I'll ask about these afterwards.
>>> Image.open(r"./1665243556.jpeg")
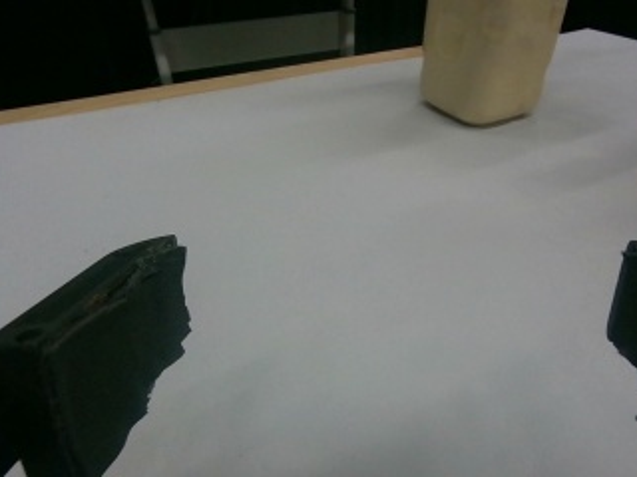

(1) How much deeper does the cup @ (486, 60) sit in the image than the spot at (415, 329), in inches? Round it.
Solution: 5 inches
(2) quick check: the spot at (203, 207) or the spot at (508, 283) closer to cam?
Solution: the spot at (508, 283)
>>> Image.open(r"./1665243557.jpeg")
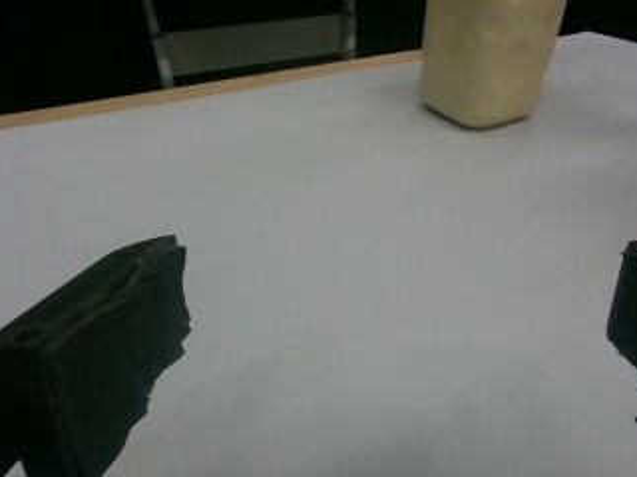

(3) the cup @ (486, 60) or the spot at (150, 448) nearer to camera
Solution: the spot at (150, 448)
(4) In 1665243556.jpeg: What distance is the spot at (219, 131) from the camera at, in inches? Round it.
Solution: 13 inches
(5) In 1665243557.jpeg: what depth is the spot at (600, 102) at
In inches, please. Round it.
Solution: 15 inches
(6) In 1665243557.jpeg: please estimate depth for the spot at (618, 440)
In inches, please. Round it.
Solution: 6 inches
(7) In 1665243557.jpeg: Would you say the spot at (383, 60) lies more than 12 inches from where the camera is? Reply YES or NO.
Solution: YES
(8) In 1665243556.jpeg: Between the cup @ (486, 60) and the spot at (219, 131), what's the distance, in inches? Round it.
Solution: 8 inches
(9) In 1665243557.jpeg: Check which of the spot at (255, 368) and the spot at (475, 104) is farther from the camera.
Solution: the spot at (475, 104)
